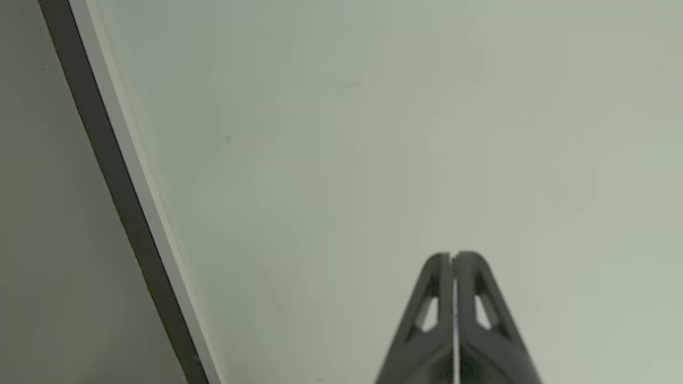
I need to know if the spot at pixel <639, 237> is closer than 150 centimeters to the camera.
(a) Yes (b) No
a
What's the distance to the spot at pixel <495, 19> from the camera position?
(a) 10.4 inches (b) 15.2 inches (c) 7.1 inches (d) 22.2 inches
d
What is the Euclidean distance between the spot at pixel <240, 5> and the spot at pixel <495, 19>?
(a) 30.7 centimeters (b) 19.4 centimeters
a
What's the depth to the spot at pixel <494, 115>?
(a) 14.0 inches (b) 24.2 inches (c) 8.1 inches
b
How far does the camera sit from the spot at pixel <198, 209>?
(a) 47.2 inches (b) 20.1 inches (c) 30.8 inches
c
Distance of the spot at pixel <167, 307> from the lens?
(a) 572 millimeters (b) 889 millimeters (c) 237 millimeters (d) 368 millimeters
b
